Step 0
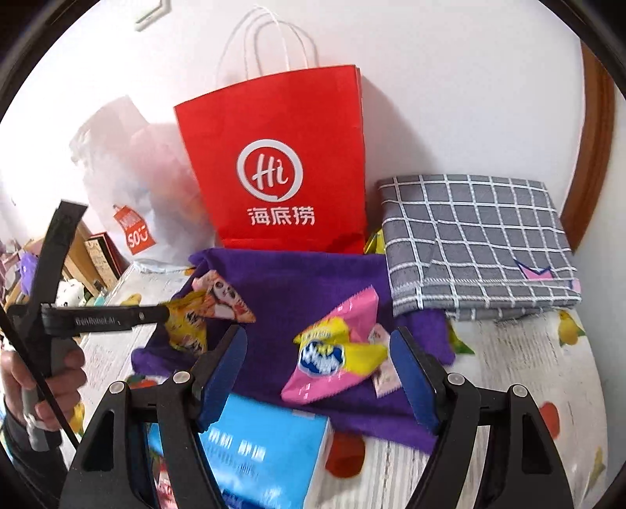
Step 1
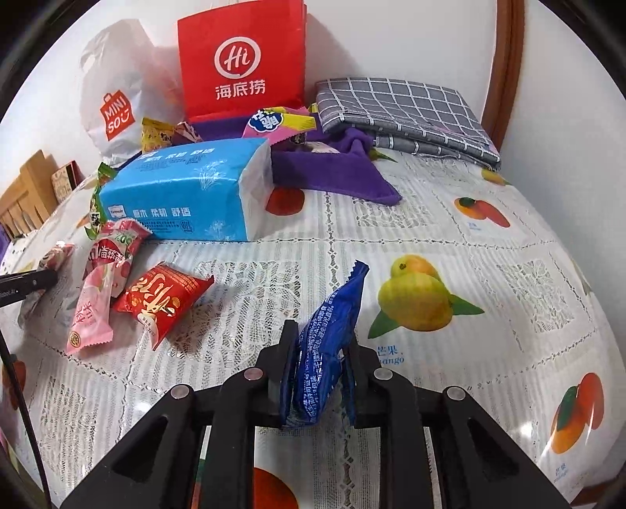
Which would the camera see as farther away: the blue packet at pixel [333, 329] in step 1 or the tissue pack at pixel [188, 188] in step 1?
the tissue pack
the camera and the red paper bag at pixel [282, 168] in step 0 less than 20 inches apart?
yes
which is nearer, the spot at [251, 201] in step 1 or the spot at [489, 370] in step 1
the spot at [489, 370] in step 1
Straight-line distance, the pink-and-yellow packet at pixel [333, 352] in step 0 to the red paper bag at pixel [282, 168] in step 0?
approximately 8 inches
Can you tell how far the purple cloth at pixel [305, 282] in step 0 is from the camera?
approximately 13 inches
